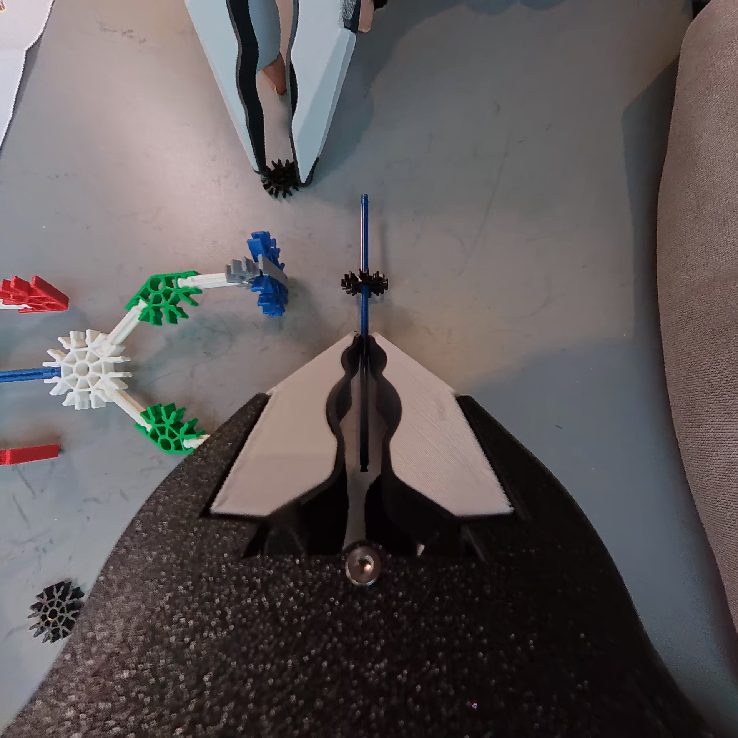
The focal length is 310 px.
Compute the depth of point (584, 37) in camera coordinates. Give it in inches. Roughly 7.4 inches.
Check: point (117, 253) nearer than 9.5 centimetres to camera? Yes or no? No
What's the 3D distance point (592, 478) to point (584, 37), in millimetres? I'd say 259 millimetres.
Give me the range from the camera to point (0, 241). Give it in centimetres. I'd estimate 17.7 centimetres.
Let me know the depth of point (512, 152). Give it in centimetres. Roughly 17.7 centimetres.
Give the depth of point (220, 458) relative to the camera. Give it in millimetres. 75 millimetres from the camera.
